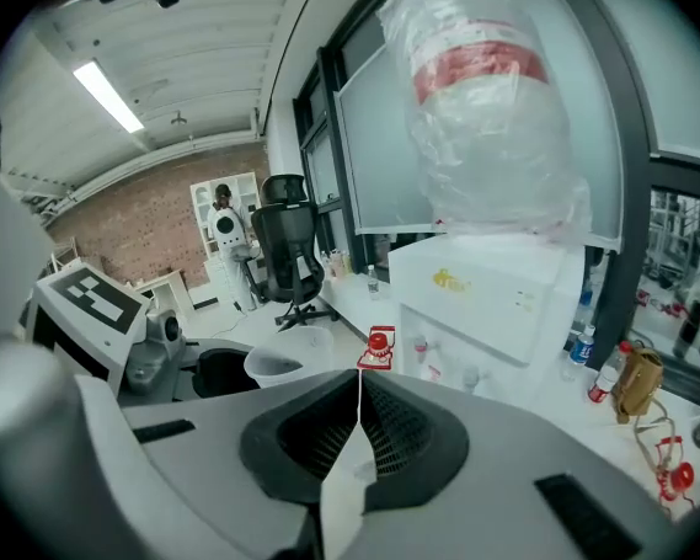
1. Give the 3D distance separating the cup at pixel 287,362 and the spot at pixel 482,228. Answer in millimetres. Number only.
303
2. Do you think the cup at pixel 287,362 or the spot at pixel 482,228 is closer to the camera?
cup at pixel 287,362
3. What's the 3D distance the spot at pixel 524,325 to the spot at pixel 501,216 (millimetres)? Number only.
150
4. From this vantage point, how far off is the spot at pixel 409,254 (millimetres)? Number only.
297
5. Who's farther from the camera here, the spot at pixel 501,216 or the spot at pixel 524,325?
spot at pixel 501,216
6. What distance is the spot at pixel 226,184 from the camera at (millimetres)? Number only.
2387
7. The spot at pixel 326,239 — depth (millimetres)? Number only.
2339
